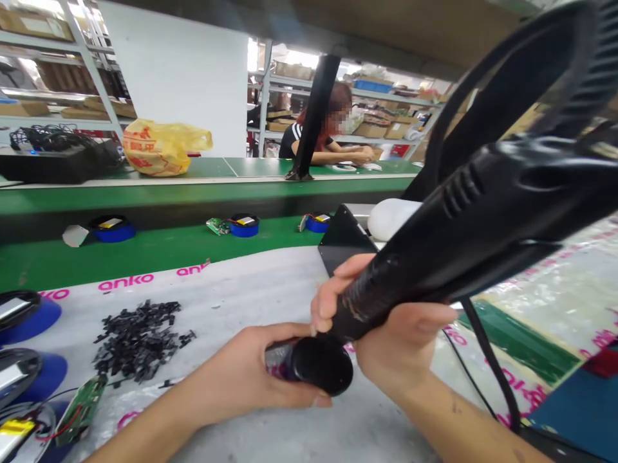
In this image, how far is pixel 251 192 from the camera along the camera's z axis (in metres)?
0.674

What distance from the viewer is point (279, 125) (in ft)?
5.600

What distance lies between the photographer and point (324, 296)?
0.483 feet

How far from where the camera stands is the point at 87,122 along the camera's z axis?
1.071 meters

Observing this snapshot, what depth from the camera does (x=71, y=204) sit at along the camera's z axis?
1.330 feet

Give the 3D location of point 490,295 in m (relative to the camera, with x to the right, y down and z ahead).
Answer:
(0.314, 0.150, 0.409)

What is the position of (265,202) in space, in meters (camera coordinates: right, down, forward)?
(-0.153, -0.134, 0.691)

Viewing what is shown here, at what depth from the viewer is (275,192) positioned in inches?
27.96

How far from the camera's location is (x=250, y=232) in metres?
0.409

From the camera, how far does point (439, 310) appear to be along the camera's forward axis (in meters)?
0.089

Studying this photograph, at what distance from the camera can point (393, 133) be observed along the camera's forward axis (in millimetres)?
2475

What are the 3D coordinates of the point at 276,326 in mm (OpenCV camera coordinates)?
(-32, 123, 194)
